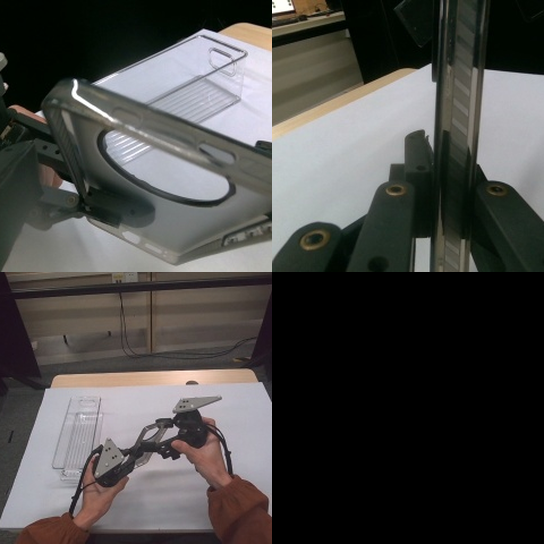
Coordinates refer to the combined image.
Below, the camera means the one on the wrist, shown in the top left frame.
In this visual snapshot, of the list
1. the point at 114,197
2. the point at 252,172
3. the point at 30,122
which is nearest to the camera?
the point at 252,172

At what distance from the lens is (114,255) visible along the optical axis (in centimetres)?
24.5

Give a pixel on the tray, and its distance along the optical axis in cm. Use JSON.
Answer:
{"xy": [198, 85], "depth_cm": 40.8}

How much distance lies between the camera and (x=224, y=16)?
1.324m

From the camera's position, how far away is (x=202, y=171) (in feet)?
0.961

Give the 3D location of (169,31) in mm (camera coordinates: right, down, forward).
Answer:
(168, -532, 1258)

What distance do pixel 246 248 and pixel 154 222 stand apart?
0.433 ft

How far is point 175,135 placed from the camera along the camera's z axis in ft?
0.233

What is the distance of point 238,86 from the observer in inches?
15.08

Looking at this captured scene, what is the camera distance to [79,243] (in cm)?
26.1

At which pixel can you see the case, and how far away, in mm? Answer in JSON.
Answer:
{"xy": [165, 130], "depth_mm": 71}

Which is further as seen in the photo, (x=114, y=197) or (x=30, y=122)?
(x=30, y=122)

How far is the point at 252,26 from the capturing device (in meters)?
0.553

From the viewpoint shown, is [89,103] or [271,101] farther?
[271,101]

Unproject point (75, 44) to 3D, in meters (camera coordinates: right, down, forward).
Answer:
(-0.250, -0.375, 0.995)

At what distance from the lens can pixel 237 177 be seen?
7.0 cm

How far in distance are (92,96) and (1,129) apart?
11.4 centimetres

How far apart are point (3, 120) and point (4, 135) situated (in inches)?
0.44

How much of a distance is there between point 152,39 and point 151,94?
89.2 cm
